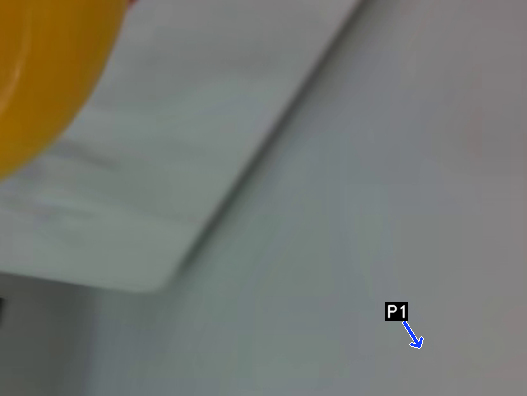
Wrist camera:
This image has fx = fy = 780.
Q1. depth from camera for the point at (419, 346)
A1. That's 52.1 cm.

